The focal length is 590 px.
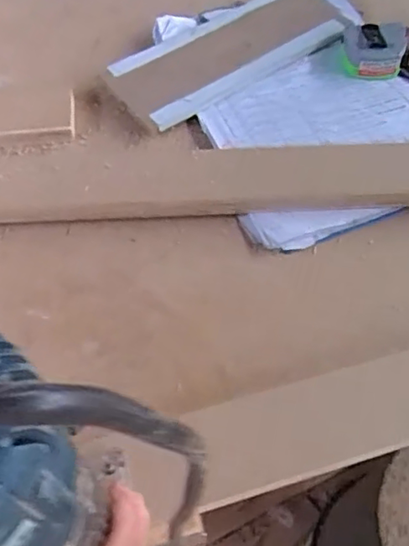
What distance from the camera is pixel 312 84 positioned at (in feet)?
1.81

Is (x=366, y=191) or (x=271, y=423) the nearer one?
(x=271, y=423)

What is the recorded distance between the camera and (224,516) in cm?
93.1

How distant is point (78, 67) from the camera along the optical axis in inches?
22.77

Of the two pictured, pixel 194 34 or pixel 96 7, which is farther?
pixel 96 7

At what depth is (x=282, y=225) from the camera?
0.46 meters

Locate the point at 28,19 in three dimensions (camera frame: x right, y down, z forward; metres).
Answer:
(-0.190, -0.273, 0.638)

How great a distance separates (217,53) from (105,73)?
4.51 inches

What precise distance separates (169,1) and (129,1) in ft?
0.16

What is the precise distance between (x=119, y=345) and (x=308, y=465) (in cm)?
15.9

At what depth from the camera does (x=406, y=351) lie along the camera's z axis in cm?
39.2

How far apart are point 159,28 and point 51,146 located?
0.18 metres

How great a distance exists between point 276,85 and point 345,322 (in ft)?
0.82

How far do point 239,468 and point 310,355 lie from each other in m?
0.10

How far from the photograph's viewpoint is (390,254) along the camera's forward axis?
0.46 meters

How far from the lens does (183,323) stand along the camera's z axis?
44.8 centimetres

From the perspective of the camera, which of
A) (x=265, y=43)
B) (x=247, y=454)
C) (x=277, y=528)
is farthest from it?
(x=277, y=528)

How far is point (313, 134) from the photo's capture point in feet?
1.71

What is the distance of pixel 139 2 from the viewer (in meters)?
0.65

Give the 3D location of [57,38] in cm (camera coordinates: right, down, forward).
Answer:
(-15.2, -24.4, 61.4)

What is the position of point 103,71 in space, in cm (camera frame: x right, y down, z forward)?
(-9.6, -19.2, 56.3)

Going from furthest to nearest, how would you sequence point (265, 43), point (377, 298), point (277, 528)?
1. point (277, 528)
2. point (265, 43)
3. point (377, 298)

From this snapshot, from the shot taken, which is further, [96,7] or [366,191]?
[96,7]
